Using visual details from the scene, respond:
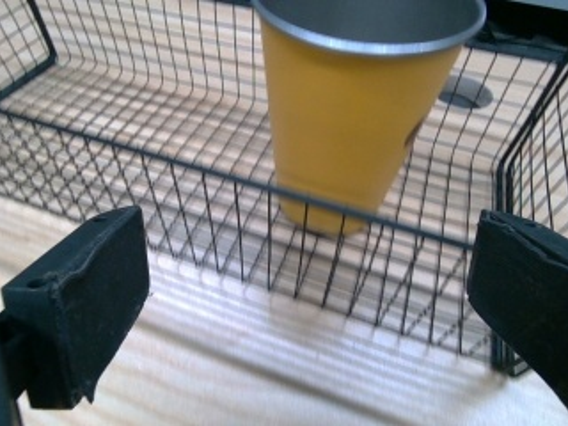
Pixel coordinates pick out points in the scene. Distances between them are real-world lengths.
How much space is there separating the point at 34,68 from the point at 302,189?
0.885 feet

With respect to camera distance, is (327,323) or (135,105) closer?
(327,323)

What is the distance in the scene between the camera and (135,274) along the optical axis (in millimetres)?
80

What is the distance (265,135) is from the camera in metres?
0.266

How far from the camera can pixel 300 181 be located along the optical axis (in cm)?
18.0

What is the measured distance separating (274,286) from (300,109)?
9.0 cm

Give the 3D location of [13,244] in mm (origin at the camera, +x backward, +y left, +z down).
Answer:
(-205, 147, 17)

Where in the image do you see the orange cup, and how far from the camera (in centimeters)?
[350, 134], 14.6 centimeters

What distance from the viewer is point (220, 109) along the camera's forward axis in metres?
0.286

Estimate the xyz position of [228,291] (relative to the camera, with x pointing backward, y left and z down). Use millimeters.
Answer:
(-190, 28, 39)

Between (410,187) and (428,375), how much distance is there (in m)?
0.114

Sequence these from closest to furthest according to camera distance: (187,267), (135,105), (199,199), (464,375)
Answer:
(464,375) < (187,267) < (199,199) < (135,105)

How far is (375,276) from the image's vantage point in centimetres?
19.8

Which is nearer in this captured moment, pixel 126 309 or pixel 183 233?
pixel 126 309

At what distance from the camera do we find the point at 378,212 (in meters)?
0.225

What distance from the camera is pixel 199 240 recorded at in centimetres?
20.9

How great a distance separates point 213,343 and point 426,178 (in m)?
0.163

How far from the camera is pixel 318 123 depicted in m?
0.146
